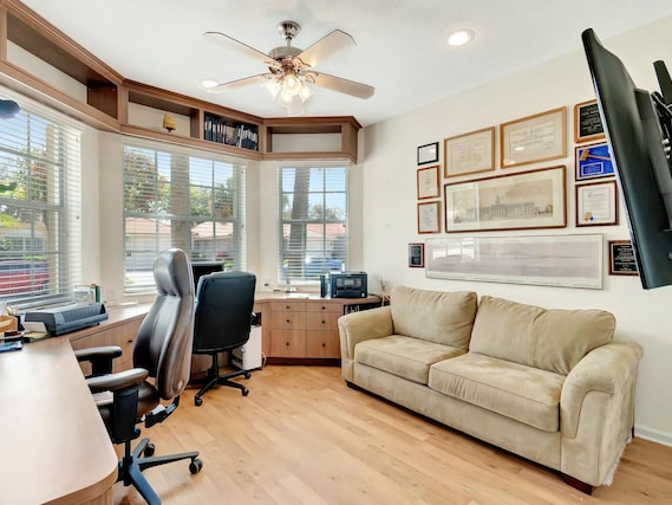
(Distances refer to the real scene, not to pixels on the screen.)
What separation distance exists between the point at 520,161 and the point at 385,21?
153 cm

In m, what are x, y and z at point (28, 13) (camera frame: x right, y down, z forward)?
(-1.86, -1.45, 2.16)

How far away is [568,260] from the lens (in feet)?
8.60

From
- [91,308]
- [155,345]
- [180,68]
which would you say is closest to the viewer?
[155,345]

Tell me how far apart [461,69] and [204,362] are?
11.4ft

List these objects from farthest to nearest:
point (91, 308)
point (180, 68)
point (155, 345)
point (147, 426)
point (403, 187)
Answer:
point (403, 187) → point (180, 68) → point (91, 308) → point (155, 345) → point (147, 426)

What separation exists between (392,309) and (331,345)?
32.0 inches

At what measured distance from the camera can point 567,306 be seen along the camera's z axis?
264 centimetres

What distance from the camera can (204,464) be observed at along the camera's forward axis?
207cm

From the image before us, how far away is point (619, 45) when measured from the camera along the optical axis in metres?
2.39

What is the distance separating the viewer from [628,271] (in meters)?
2.36

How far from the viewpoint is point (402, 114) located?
149 inches

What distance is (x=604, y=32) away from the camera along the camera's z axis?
238 cm

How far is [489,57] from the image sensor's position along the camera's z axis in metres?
2.66

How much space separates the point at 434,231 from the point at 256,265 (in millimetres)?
2056

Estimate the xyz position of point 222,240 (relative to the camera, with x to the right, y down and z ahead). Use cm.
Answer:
(-128, -13, 399)

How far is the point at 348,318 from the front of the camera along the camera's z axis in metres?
3.14

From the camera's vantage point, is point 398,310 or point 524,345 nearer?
point 524,345

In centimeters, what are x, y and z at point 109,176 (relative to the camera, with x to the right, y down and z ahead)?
(-203, -68, 317)

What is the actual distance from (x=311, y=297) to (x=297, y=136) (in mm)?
1951

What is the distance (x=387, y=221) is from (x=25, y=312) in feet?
10.2

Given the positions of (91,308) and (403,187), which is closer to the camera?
(91,308)
